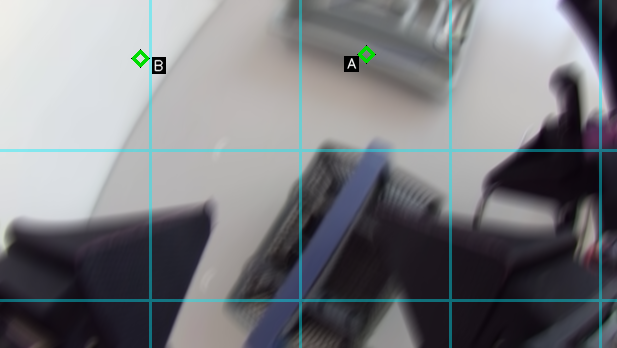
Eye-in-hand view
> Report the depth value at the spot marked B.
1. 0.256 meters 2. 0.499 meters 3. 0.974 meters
2
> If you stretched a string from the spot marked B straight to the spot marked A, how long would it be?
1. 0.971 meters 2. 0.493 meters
2
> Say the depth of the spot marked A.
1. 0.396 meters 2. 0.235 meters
1
